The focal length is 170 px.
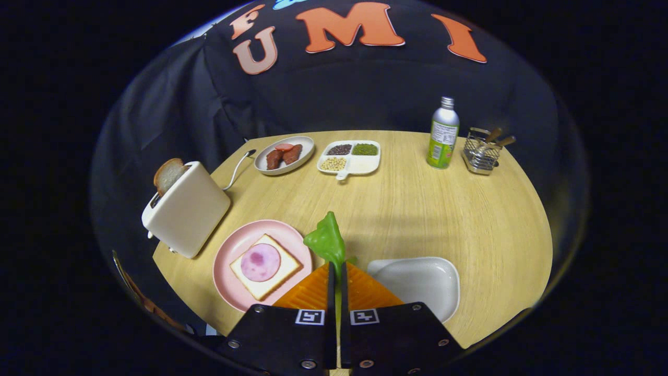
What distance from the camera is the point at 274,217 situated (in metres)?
0.344

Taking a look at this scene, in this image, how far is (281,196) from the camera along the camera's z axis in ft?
1.279

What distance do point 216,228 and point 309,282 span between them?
1.239 ft

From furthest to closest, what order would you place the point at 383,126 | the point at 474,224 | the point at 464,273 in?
the point at 383,126, the point at 474,224, the point at 464,273

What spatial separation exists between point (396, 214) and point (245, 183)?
437mm

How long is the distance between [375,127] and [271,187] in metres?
0.484

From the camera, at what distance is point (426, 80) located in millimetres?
391

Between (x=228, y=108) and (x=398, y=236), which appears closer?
(x=398, y=236)

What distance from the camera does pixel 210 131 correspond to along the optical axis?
2.644 feet

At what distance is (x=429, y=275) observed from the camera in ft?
0.632

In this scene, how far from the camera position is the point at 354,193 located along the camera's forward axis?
352 millimetres

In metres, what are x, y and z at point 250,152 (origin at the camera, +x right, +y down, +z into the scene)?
(-0.371, -0.202, 0.628)

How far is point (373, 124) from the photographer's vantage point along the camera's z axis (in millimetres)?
626

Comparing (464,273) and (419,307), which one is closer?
(419,307)

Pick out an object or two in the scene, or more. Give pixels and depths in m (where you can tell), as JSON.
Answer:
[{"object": "silver cap", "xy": [448, 103], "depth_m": 0.241}, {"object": "round wooden table", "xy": [417, 209], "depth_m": 0.292}, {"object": "leafy greens", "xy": [327, 241]}, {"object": "wire basket", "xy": [481, 151]}, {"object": "white toaster", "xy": [187, 210]}, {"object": "pink plate", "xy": [229, 250], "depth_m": 0.269}]

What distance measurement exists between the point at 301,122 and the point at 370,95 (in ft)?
1.271

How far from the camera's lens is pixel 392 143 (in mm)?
470

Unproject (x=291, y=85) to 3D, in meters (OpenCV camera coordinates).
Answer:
(-0.214, -0.563, 0.596)
